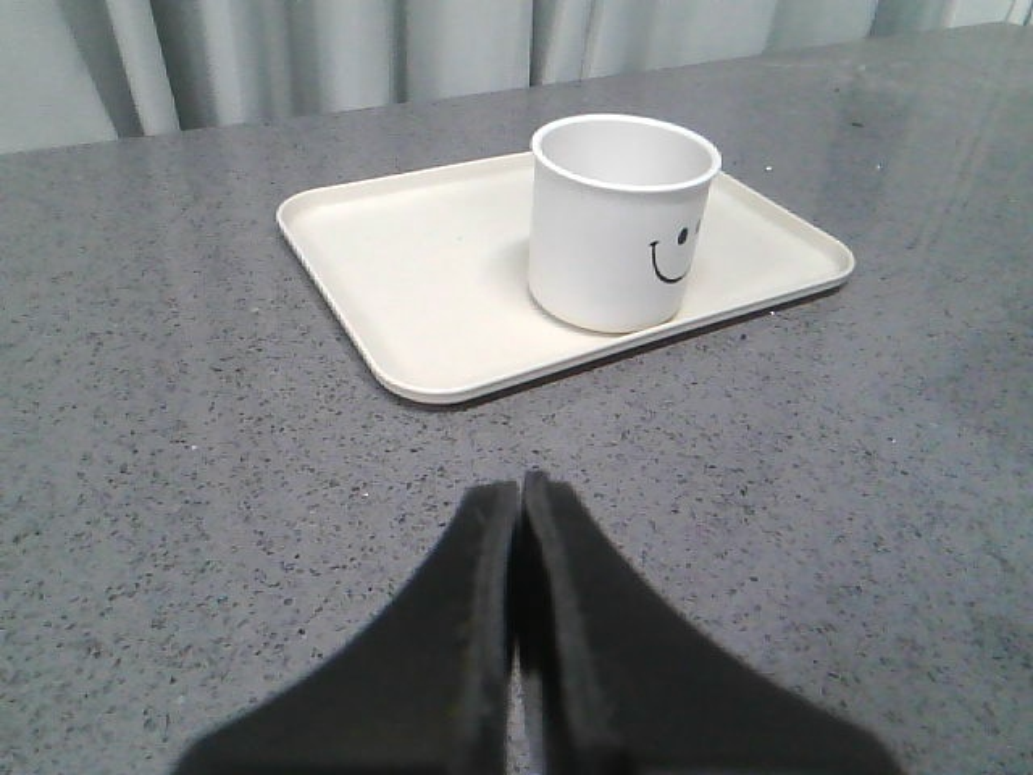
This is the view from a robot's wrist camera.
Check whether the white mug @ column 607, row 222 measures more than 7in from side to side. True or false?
False.
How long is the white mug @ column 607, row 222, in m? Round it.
0.12m.
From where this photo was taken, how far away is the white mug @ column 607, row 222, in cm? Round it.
37cm.
